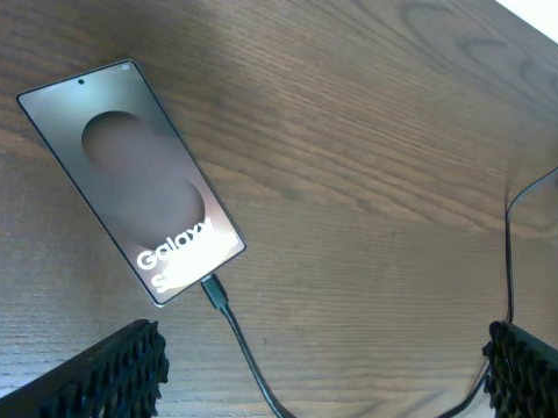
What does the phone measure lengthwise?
16.1 centimetres
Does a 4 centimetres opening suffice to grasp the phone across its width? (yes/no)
no
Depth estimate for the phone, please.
25.3 centimetres
